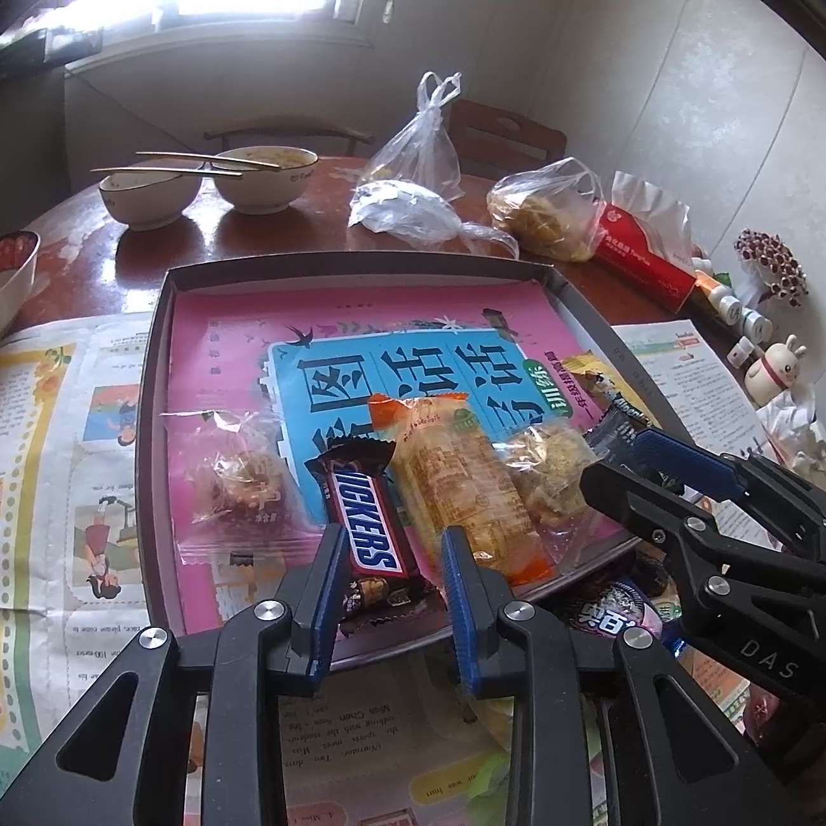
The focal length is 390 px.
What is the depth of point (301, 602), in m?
0.080
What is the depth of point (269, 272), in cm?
22.8
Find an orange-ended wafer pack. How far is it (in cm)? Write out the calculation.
Position in the image: (458, 490)
Edge pixels: (407, 514), (509, 477)
Span in pixels = sqrt((509 - 407)**2 + (514 - 477)**2) = 109 px
True span ~ 4.6 cm
Depth = focal length * true span / span in pixels = 390 * 4.6 / 109 = 16.5 cm
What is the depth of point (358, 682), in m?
0.133
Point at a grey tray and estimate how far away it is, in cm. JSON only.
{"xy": [153, 407], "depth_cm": 15.3}
